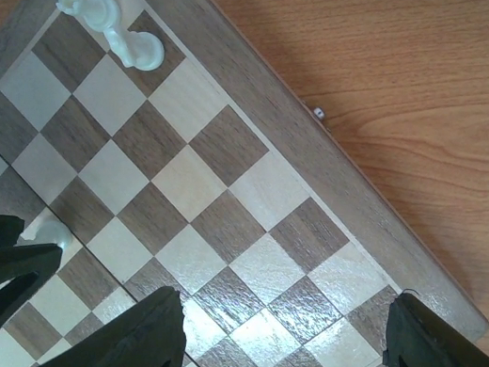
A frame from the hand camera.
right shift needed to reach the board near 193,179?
No.
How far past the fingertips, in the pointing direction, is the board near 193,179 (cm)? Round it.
10 cm.
